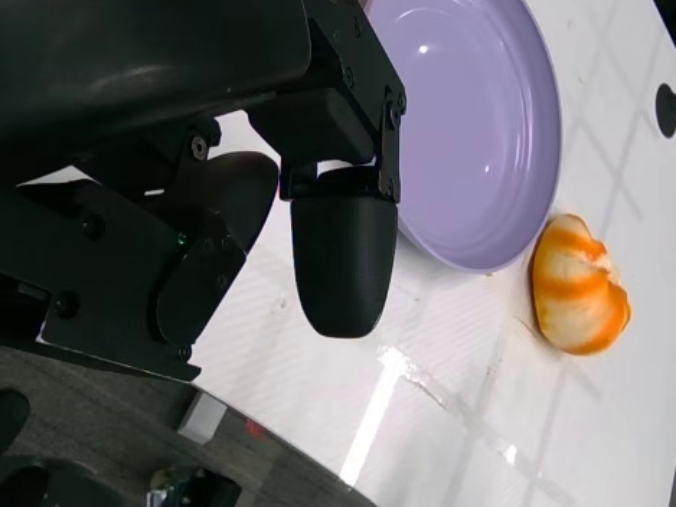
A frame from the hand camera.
I'm trying to figure out how much farther back the spot at pixel [594, 251] is than the spot at pixel [378, 228]. Any idea?
31.5 centimetres
Which sits in front relative to the camera, the spot at pixel [111, 458] or the spot at pixel [166, 104]?
the spot at pixel [166, 104]
Check the photo: how much farther is the spot at pixel [630, 333] than the spot at pixel [571, 259]?
13.4 centimetres
Tell me the distance between the spot at pixel [509, 180] and the spot at pixel [111, 458].
84.7 centimetres
Check: the spot at pixel [509, 180] nearer than 29 centimetres to camera? Reply YES or NO.
NO
